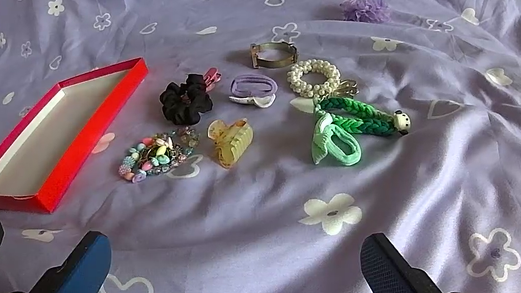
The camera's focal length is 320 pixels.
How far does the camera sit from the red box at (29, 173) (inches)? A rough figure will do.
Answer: Around 14 inches.
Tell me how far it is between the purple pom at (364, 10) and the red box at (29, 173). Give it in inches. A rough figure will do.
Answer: Around 21 inches.
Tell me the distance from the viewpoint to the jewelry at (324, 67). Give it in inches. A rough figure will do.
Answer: Around 13 inches.
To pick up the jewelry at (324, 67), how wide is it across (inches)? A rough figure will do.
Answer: Around 2 inches.
